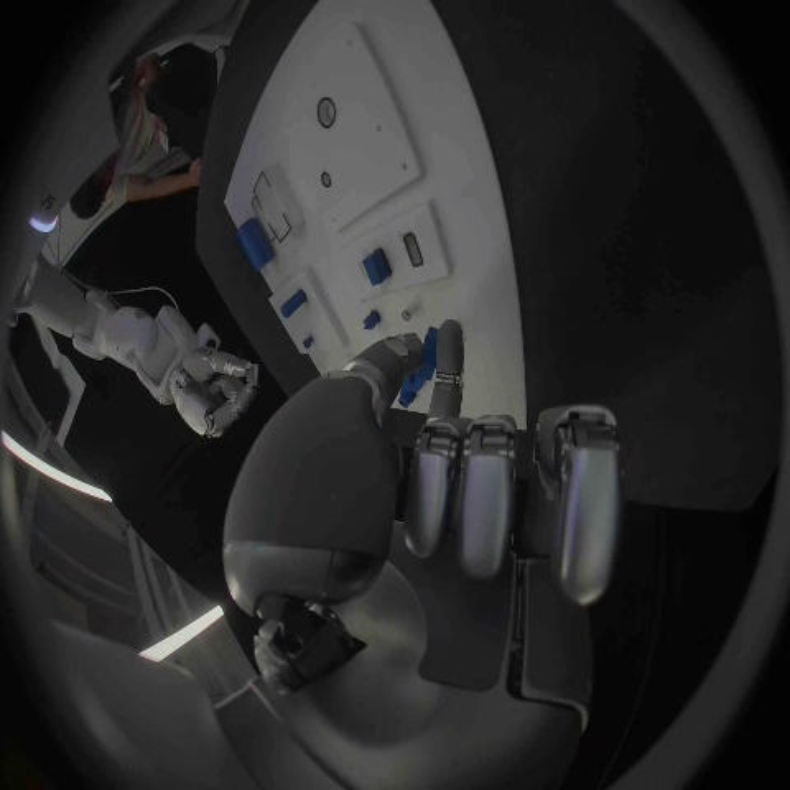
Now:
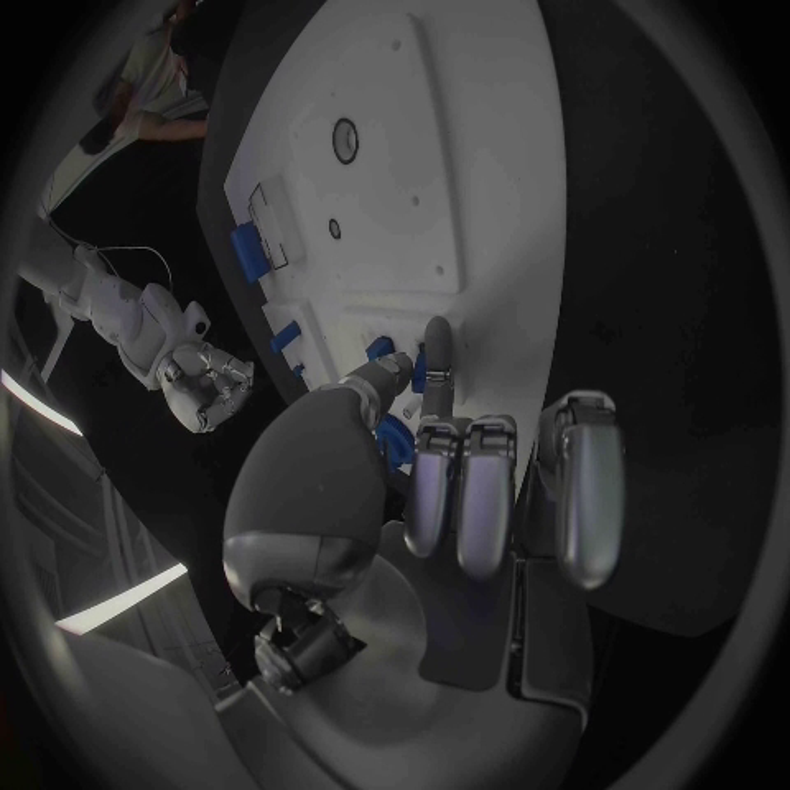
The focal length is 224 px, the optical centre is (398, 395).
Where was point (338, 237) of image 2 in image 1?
[329, 185]
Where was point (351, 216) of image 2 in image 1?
[338, 164]
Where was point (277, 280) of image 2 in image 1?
[280, 261]
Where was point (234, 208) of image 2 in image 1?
[235, 216]
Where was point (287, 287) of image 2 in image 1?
[290, 265]
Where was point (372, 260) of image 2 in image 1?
[358, 188]
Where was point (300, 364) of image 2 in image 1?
[308, 336]
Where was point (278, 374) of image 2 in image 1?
[289, 376]
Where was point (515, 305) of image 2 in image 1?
[463, 169]
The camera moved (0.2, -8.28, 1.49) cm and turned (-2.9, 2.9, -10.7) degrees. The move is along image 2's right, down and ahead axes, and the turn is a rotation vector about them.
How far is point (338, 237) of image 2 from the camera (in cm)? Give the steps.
In image 1: (329, 185)
Lens distortion: too large to triangulate
Depth by eye ≈ 14.0 cm
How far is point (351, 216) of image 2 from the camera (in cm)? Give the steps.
In image 1: (338, 164)
Lens distortion: too large to triangulate
Depth by eye ≈ 12.2 cm
